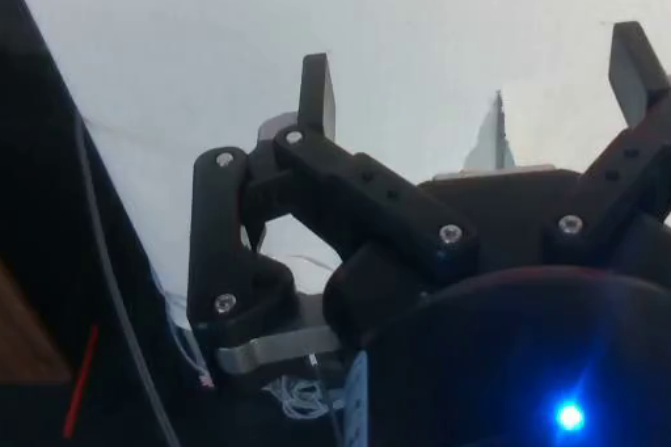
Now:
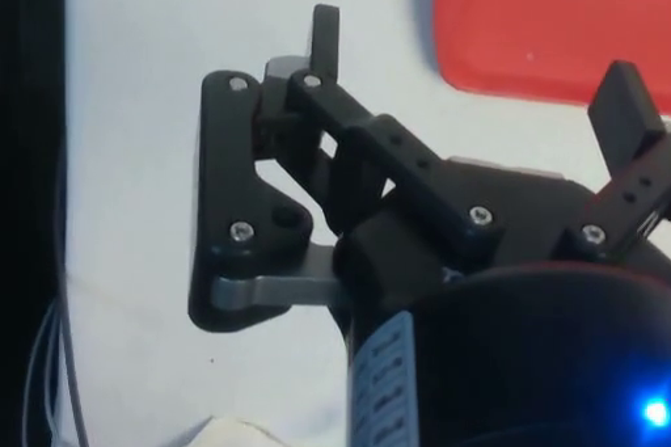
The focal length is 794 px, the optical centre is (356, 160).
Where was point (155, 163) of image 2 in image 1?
[111, 32]
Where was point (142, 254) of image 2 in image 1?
[142, 115]
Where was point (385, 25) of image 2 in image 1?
out of view
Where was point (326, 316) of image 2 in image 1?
hidden
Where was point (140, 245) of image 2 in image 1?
[137, 107]
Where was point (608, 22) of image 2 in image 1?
out of view
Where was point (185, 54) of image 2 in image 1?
out of view
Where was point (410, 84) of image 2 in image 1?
out of view
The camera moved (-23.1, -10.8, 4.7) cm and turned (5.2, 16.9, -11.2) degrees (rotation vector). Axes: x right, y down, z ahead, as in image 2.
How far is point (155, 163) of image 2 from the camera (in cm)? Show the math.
In image 1: (111, 32)
Lens distortion: small
With the camera's turn undone = (111, 32) rotated by (-5.2, -16.9, 11.2) degrees = (-144, 16)
Shift in x = -144 - 155 = -299 px
Pixels from centre = -144 - 356 = -500 px
Depth = (focal length * move right - pixels from centre * move ahead) / shift = (794 * (-23.1) - (-500) * 4.7) / (-299) = (-18341.4 - (-2350)) / (-299) = -15991.4 / (-299) = 53.5 cm
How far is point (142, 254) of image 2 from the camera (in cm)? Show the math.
In image 1: (142, 115)
Lens distortion: small
With the camera's turn undone = (142, 115) rotated by (-5.2, -16.9, 11.2) degrees = (-129, 115)
Shift in x = -129 - 142 = -271 px
Pixels from centre = -129 - 356 = -485 px
Depth = (focal length * move right - pixels from centre * move ahead) / shift = (794 * (-23.1) - (-485) * 4.7) / (-271) = (-18341.4 - (-2279.5)) / (-271) = -16061.9 / (-271) = 59.3 cm
